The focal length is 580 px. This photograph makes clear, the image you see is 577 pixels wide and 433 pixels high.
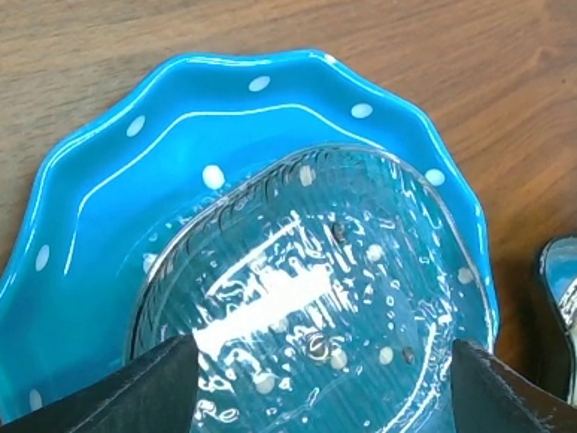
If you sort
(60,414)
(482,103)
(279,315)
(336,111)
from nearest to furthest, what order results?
(60,414), (279,315), (336,111), (482,103)

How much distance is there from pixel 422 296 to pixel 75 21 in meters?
0.156

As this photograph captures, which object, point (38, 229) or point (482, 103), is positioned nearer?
point (38, 229)

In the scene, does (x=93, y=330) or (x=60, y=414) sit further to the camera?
(x=93, y=330)

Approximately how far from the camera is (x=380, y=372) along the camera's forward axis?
0.713 feet

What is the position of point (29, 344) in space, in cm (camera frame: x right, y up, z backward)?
(-7.4, -3.7, -17.4)

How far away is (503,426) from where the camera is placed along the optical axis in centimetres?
9.5

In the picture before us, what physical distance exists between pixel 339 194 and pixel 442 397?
9.8cm

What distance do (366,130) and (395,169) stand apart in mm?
24

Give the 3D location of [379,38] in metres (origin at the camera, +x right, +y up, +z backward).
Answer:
(0.040, 0.078, -0.258)

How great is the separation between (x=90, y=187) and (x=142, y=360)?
79 mm

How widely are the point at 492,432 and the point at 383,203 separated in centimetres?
12.1

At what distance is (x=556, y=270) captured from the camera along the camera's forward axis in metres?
0.272

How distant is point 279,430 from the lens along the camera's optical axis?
19.7 cm

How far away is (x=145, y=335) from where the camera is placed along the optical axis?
0.574 ft

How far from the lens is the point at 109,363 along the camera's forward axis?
0.627ft

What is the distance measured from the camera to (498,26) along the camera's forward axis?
29.5 centimetres

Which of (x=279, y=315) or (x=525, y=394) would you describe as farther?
(x=279, y=315)

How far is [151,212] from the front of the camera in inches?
7.81

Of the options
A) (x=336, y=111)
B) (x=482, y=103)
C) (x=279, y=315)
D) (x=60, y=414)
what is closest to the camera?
(x=60, y=414)

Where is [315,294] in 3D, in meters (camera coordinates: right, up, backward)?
(0.010, -0.027, -0.203)

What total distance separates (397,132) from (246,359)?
0.354 feet

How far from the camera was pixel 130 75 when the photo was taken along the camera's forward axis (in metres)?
0.207
